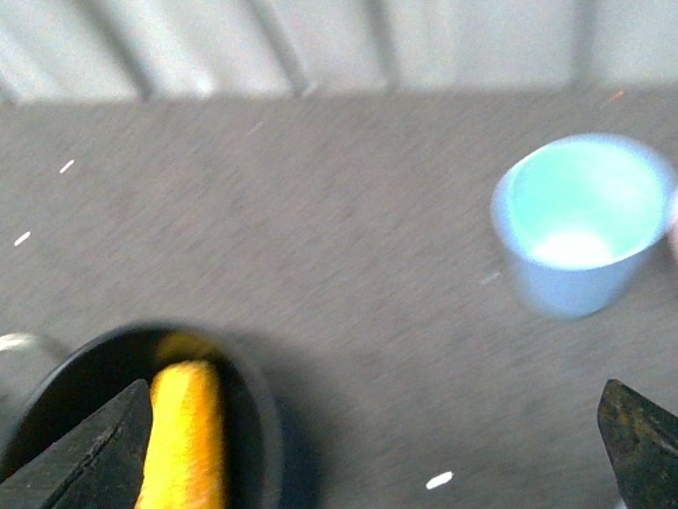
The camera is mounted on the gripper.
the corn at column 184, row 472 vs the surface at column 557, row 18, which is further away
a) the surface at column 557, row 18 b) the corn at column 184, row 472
a)
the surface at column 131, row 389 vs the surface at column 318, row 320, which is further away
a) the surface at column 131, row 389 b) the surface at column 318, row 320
b)
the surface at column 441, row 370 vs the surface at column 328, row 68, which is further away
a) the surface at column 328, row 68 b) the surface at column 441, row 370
a)
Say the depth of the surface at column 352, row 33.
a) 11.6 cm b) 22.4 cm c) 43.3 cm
c)
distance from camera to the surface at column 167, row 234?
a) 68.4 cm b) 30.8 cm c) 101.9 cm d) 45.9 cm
d)
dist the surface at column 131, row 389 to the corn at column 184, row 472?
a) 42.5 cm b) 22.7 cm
b)
